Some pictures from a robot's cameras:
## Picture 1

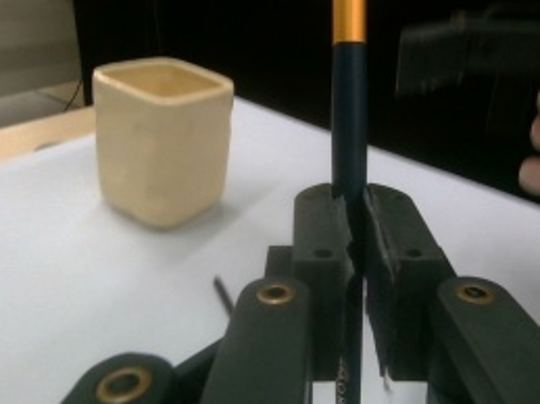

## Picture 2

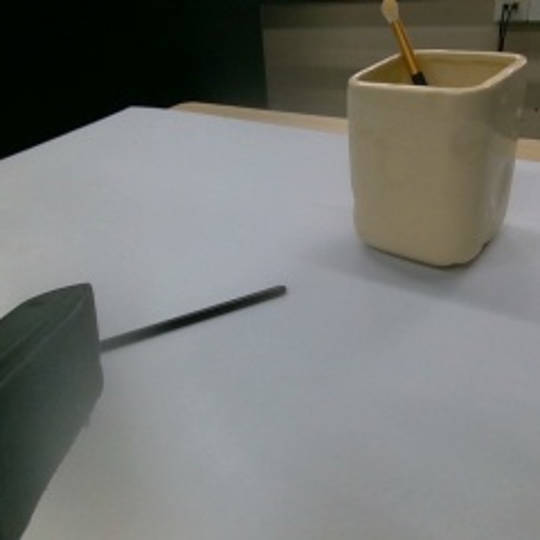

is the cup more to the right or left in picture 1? left
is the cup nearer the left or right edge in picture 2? right
